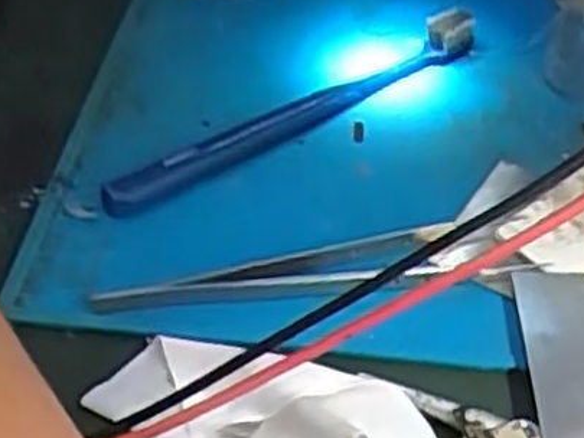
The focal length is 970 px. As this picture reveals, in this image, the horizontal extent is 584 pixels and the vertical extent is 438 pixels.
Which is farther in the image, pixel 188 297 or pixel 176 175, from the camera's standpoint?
pixel 176 175

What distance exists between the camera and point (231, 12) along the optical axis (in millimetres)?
439

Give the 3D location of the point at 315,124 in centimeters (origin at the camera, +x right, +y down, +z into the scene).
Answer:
(0.9, -3.8, 39.1)

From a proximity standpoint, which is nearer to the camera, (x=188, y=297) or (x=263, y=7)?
(x=188, y=297)

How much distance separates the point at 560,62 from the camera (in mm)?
432

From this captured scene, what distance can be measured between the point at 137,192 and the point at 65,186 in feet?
0.100

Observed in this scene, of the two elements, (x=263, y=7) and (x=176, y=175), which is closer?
(x=176, y=175)

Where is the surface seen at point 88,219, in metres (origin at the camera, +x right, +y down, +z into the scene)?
(-0.073, 0.000, 0.351)

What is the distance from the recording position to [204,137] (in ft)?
1.237

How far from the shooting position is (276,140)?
381 millimetres

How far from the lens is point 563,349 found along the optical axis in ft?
1.017

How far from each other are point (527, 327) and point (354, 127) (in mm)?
111

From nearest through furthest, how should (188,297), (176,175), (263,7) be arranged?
1. (188,297)
2. (176,175)
3. (263,7)

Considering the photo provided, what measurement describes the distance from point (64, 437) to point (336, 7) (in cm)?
28.3

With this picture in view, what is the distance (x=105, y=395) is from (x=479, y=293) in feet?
0.428

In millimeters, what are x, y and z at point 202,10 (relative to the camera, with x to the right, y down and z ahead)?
(-40, -92, 439)

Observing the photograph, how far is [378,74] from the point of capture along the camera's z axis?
0.398 m

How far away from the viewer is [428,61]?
416mm

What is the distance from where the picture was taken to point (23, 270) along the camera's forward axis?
338 mm

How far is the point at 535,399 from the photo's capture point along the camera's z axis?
297 mm

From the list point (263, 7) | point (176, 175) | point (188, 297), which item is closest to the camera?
point (188, 297)

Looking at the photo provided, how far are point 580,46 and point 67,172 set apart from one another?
0.238 metres

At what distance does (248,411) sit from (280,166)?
118 millimetres
